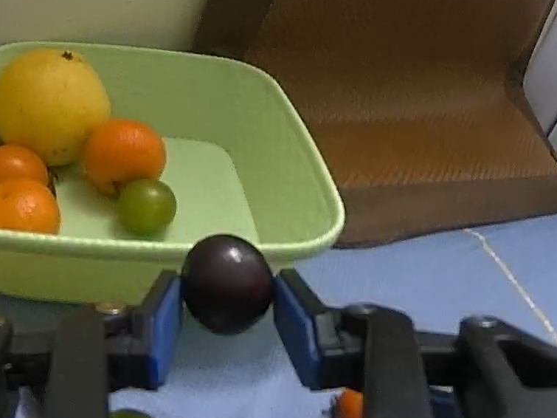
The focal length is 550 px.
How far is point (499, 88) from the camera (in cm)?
50.2
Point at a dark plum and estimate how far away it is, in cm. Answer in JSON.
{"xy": [229, 283], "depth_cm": 14.0}
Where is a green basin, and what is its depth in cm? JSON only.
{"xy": [307, 165], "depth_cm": 26.3}
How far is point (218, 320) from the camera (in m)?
0.14
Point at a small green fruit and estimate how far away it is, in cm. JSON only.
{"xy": [146, 206], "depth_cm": 24.8}
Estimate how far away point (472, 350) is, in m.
0.09
